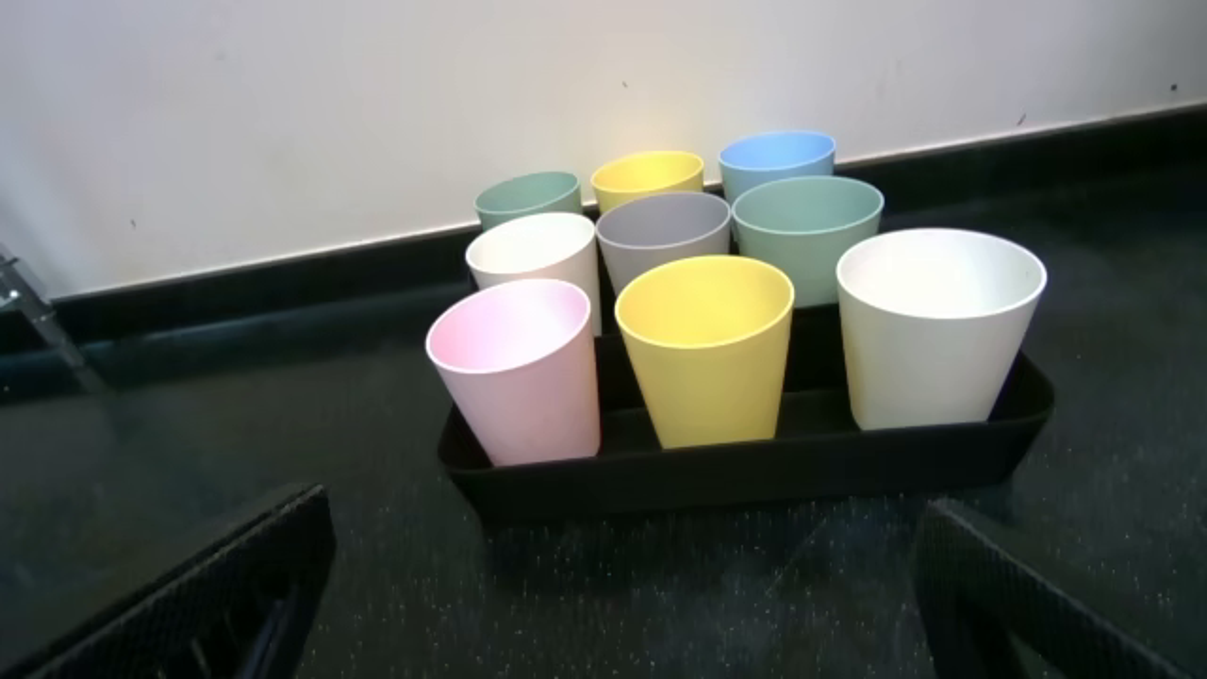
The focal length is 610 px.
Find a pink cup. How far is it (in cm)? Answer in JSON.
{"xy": [519, 368], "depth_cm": 25.3}
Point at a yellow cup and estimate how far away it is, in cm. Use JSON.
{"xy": [704, 349], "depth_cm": 24.1}
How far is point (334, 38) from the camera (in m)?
0.462
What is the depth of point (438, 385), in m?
0.419
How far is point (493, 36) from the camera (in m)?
0.458
